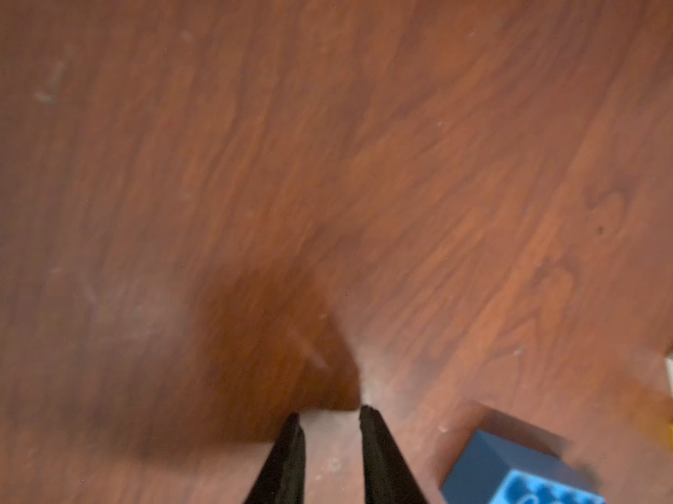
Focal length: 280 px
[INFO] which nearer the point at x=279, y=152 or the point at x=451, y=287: point at x=279, y=152
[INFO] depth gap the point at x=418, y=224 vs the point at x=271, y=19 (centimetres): 2.2
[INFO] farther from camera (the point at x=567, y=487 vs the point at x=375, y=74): point at x=567, y=487
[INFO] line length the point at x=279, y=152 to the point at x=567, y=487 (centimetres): 15.8
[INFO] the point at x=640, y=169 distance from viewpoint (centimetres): 10.5
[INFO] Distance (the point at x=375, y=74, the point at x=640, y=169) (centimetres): 10.9
